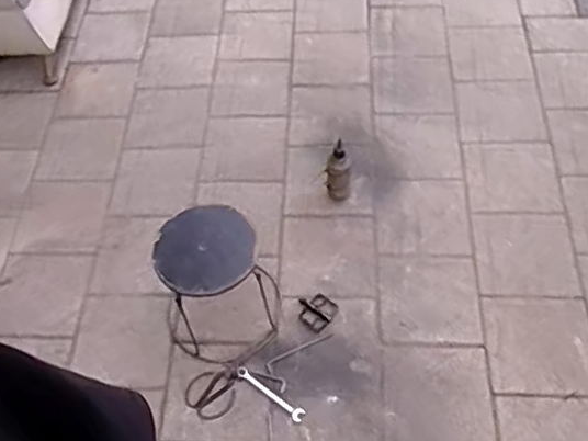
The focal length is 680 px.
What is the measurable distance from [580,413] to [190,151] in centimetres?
121.1

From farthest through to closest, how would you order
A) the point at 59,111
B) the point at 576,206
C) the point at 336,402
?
the point at 59,111 → the point at 576,206 → the point at 336,402

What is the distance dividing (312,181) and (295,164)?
8.3 centimetres

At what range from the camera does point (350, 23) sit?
2.292 meters

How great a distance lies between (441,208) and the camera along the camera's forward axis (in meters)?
1.835

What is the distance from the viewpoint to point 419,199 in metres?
1.852

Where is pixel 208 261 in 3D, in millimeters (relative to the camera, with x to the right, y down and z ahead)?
(-181, 87, 1448)

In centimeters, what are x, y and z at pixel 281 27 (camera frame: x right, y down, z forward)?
(-4.3, -63.6, 226.0)

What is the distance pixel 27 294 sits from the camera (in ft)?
5.593

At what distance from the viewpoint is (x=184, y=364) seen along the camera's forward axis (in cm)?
161.0

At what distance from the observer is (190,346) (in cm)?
162.6

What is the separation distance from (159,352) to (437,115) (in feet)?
3.421

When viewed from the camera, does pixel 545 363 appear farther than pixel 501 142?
No

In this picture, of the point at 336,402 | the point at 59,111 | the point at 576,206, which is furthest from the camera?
the point at 59,111

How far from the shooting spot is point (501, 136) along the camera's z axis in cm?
195.5

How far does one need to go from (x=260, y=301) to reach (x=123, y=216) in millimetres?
461

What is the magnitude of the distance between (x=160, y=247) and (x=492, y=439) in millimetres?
821

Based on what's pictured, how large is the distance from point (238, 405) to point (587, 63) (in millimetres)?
1448

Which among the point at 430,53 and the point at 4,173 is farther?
the point at 430,53

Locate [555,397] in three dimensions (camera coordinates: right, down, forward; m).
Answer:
(0.578, 0.392, 1.528)

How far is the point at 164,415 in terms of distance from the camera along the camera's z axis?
1.534 meters

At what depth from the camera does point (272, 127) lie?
202.7cm

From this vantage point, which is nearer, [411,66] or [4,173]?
[4,173]
